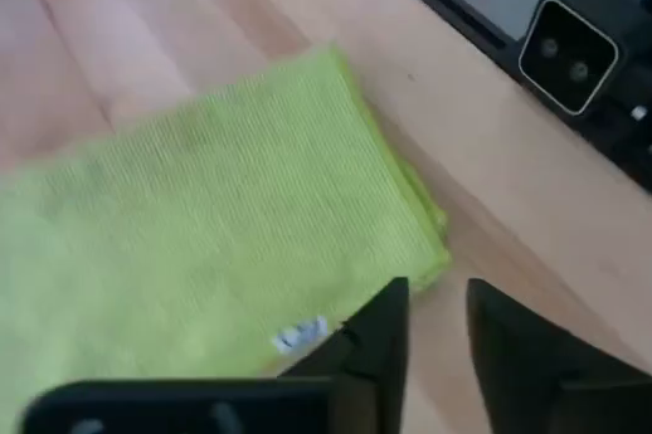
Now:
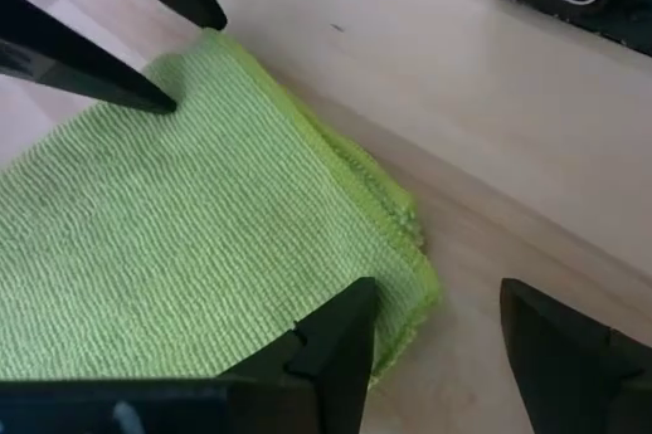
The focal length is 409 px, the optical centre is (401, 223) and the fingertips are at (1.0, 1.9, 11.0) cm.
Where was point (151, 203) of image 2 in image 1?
[266, 167]
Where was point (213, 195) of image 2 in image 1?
[310, 175]
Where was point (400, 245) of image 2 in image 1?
[434, 242]
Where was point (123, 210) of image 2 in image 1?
[244, 167]
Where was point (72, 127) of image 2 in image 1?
[216, 95]
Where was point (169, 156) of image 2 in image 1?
[282, 137]
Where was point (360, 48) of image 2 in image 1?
[423, 96]
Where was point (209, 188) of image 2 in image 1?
[309, 170]
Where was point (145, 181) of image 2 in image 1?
[263, 151]
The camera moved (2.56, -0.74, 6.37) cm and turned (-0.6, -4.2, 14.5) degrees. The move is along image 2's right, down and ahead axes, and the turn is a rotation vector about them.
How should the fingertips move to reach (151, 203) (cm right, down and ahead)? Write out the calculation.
In image 1: (266, 167)
Lens distortion: small
Without the rotation = (266, 167) rotated by (0.6, 4.2, -14.5) degrees = (288, 195)
Parallax in x = 288 - 151 = 137 px
Pixels from centre = 288 - 401 = -113 px
Depth = (focal length * move right - pixels from centre * move ahead) / parallax = (409 * 2.56 - (-113) * 6.37) / 137 = (1047.04 - (-719.81)) / 137 = 1766.85 / 137 = 12.9 cm
Right of the camera = (x - centre x) * depth / focal length = (151 - 401) * 12.9 / 409 = -7.9 cm
Down from the camera = (y - centre y) * depth / focal length = (203 - 223) * 12.9 / 409 = -0.6 cm
Offset = (right, down, depth) - fingertips = (-7.9, -0.6, 12.9) - (1.0, 1.9, 11.0) = (-8.9, -2.5, 1.9) cm
If I closed now, would that point be between the fingertips? no
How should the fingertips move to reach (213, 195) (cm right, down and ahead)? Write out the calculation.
In image 1: (310, 175)
Lens distortion: small
Without the rotation = (310, 175) rotated by (0.6, 4.2, -14.5) degrees = (331, 192)
Parallax in x = 331 - 213 = 118 px
Pixels from centre = 331 - 401 = -70 px
Depth = (focal length * move right - pixels from centre * move ahead) / parallax = (409 * 2.56 - (-70) * 6.37) / 118 = (1047.04 - (-445.9)) / 118 = 1492.94 / 118 = 12.7 cm
Right of the camera = (x - centre x) * depth / focal length = (213 - 401) * 12.7 / 409 = -5.8 cm
Down from the camera = (y - centre y) * depth / focal length = (195 - 223) * 12.7 / 409 = -0.9 cm
Offset = (right, down, depth) - fingertips = (-5.8, -0.9, 12.7) - (1.0, 1.9, 11.0) = (-6.8, -2.8, 1.7) cm
If I closed now, would that point be between the fingertips? no
